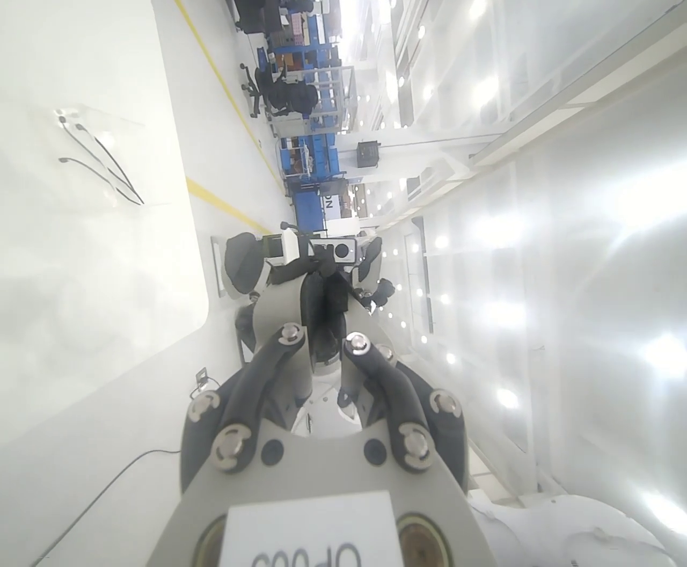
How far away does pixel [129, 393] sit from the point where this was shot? Around 1.05 metres.
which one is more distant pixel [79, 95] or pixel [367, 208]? Pixel [367, 208].
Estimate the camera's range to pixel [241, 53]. Around 3.50 metres.
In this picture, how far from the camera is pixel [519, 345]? Around 4.14 metres.
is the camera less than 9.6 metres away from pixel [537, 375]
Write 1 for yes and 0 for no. 1
